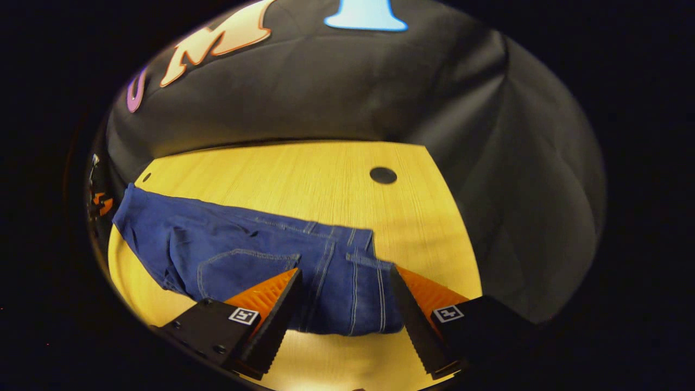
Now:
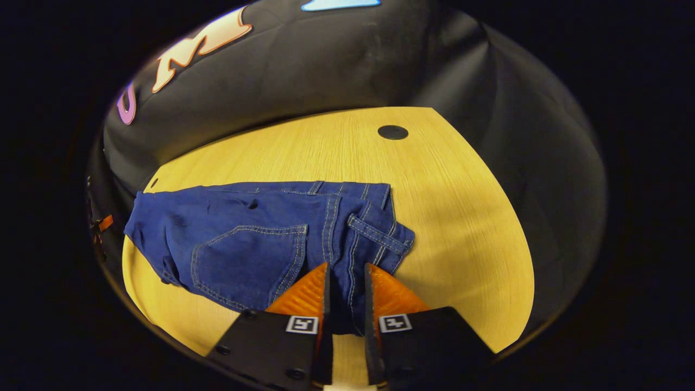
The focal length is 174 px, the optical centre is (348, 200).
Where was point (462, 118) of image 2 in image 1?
[452, 158]
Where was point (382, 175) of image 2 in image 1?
[367, 219]
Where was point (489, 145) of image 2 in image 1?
[472, 185]
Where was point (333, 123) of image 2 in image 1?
[330, 155]
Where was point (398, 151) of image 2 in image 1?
[385, 197]
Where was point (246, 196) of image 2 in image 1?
[246, 224]
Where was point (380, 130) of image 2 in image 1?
[372, 172]
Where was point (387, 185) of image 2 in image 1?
[370, 231]
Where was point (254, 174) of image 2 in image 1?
[253, 199]
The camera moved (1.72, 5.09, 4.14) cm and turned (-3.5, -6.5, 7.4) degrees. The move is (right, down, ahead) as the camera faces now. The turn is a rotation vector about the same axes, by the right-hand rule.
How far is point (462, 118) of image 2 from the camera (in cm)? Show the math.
Match in image 1: (452, 158)
Lens distortion: too large to triangulate
Estimated depth: about 35.5 cm
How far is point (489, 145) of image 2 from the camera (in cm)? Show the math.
Match in image 1: (472, 185)
Lens distortion: too large to triangulate
Estimated depth: about 36.8 cm
